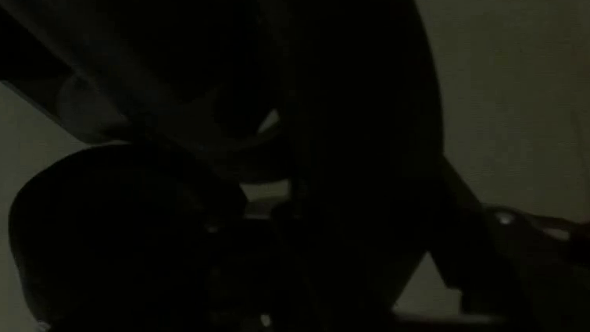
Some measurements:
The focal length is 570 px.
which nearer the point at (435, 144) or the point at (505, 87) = The point at (435, 144).
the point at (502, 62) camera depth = 47.1 cm.
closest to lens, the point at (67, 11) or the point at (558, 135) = The point at (67, 11).
